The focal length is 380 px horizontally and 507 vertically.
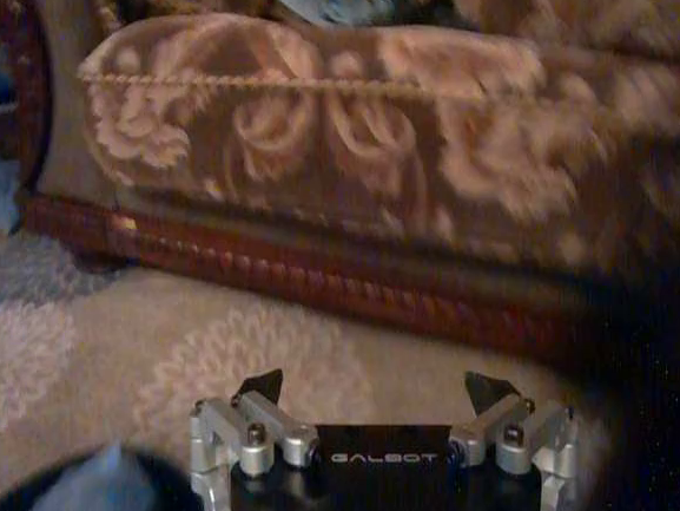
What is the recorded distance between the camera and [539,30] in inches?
38.26

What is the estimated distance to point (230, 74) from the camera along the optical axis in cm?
61.3

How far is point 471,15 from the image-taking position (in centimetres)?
102.3

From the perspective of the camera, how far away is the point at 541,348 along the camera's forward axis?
2.360 ft

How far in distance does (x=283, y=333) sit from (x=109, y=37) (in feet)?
1.785

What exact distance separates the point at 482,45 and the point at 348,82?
0.699ft

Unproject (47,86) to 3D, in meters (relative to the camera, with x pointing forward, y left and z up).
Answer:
(0.769, 0.580, 0.251)

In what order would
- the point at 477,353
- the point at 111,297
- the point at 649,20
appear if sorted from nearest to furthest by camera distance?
the point at 649,20 → the point at 477,353 → the point at 111,297

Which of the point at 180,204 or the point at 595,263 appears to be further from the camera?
the point at 180,204

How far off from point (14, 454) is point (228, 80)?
0.589 meters

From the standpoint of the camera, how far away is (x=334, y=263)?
781mm

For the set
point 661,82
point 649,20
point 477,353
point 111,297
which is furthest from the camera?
point 111,297

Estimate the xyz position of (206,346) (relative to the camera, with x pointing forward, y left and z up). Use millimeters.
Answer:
(836, 288, -147)

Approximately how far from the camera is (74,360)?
0.795 metres

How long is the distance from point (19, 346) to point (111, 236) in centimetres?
24.0

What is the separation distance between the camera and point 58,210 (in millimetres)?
899

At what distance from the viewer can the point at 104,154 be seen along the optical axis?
0.703 m

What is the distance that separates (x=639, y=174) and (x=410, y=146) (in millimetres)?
312

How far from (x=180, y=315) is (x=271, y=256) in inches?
10.40

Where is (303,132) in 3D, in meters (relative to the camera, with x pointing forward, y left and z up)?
(0.601, 0.057, 0.144)

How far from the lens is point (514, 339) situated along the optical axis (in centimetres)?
72.7

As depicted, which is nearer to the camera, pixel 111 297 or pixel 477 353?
pixel 477 353

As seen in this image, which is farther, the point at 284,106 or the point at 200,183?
the point at 200,183
